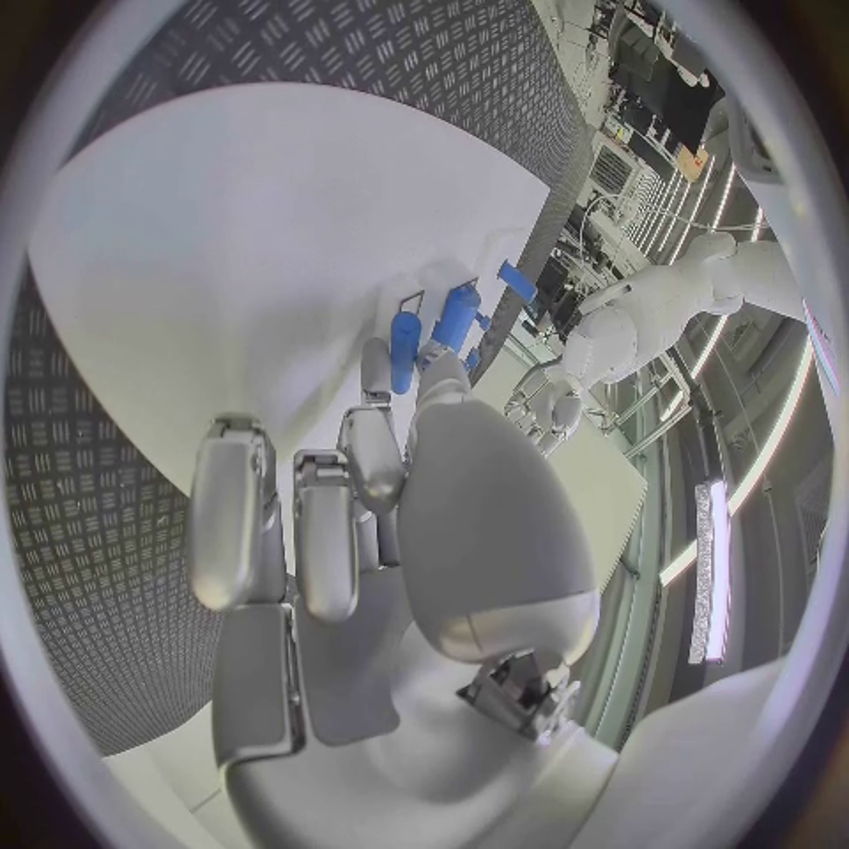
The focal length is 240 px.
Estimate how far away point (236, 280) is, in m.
0.053
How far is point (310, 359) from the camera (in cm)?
9.8
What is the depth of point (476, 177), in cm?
11.0
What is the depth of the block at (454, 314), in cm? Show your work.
Actual size ≈ 1.9 cm
Edges: (443, 310), (473, 321)
Size in the image = √((473 − 443)² + (321 − 310)²) = 32 px
Depth = focal length × actual size ÷ size in the image = 240 × 1.9 ÷ 32 = 14.2 cm
